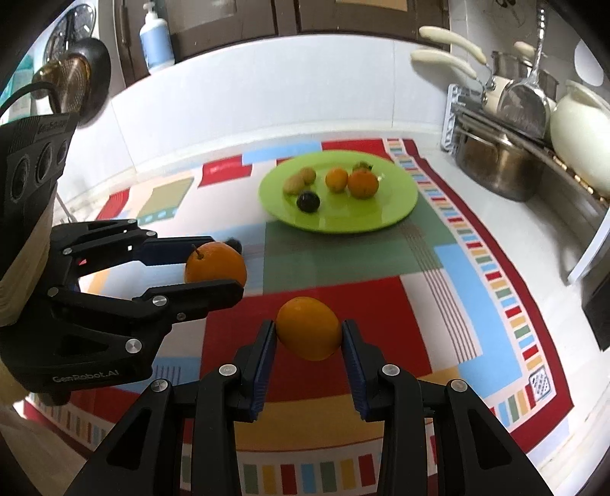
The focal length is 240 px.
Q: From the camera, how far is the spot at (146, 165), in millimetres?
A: The distance from the camera to the spot at (146, 165) is 412 mm.
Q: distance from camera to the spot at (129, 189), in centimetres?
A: Relative to the camera, the spot at (129, 189) sits at a depth of 42.0 cm.
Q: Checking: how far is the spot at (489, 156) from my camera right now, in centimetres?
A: The spot at (489, 156) is at a depth of 28.3 cm.
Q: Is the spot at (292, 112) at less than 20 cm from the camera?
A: no
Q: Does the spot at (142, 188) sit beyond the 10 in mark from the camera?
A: yes
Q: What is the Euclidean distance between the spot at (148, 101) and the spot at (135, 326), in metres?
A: A straight line from the spot at (148, 101) to the spot at (135, 326) would be 0.495 m long.
